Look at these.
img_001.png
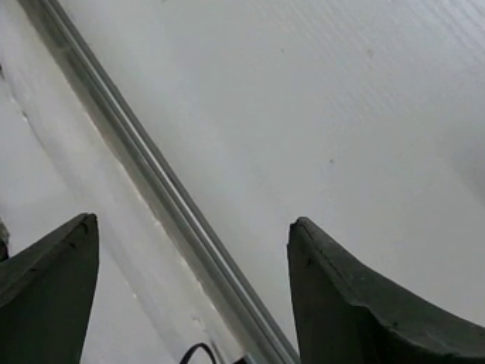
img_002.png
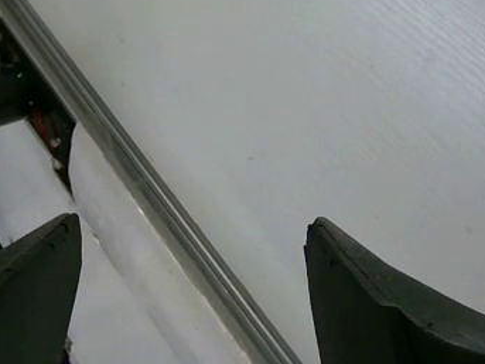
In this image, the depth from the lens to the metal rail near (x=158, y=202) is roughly 50.0cm.
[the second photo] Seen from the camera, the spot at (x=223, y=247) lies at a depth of 44.0cm.
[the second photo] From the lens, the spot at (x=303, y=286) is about 37.8cm away.
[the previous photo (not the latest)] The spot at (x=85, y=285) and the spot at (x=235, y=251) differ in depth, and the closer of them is the spot at (x=85, y=285).
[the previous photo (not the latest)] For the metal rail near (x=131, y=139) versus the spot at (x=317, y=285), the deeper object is the metal rail near (x=131, y=139).
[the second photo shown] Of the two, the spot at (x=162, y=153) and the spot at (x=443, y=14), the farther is the spot at (x=162, y=153).
